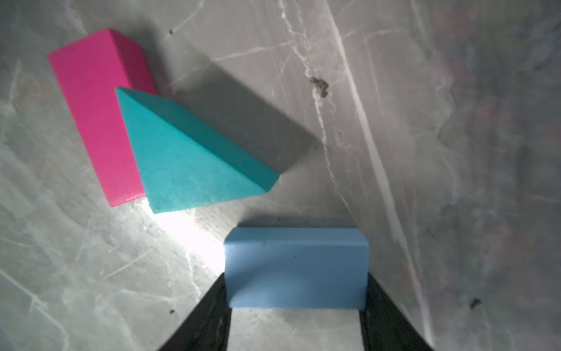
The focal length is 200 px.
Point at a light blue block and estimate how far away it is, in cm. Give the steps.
Pixel: (289, 267)
Opposite edges: (225, 267), (367, 269)
Apparent size = √((367 − 225)² + (269 − 267)²) = 142 px
Physical size ≈ 5.7 cm
Depth = focal length × physical size ÷ apparent size = 200 × 5.7 ÷ 142 = 8.0 cm
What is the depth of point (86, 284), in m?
0.104
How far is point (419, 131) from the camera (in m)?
0.089
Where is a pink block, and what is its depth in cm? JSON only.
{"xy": [100, 63], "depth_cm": 7.4}
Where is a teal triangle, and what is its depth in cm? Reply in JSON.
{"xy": [195, 170], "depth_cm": 6.5}
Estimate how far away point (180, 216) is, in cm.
9.8
